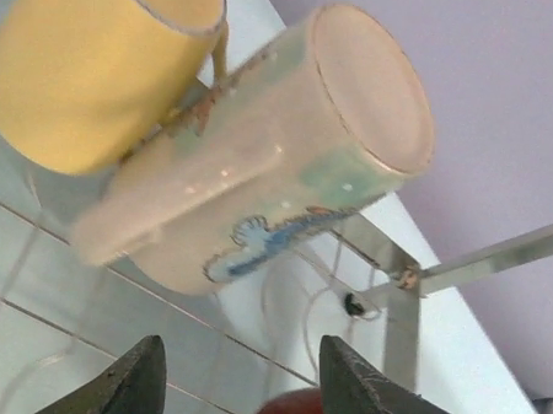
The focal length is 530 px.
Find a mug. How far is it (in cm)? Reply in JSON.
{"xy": [304, 136], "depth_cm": 18.8}
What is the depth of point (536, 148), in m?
0.52
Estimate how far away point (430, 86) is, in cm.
53.8
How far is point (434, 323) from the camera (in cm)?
53.5
